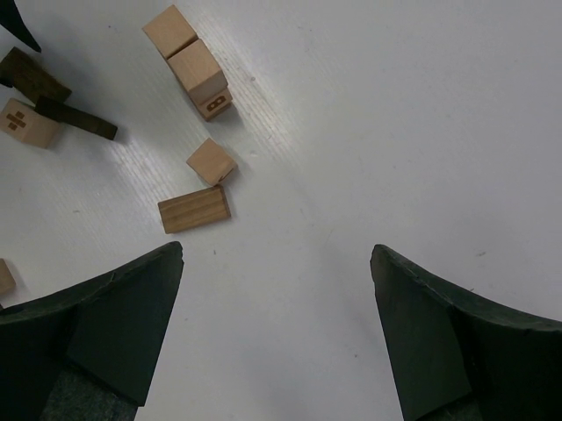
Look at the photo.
[INFO] depth of the tan bar at <194, 209>: 312 millimetres.
[INFO] the small cube at <211, 161> depth: 297 millimetres.
[INFO] pixel <72, 224> camera depth: 325 millimetres.
[INFO] distance the small cube at <211, 161> to the tan bar at <194, 209>: 47 millimetres.
[INFO] pixel <67, 317> distance from pixel <458, 91>: 355 millimetres.
[INFO] pixel <72, 224> distance from pixel <139, 222>: 64 millimetres.
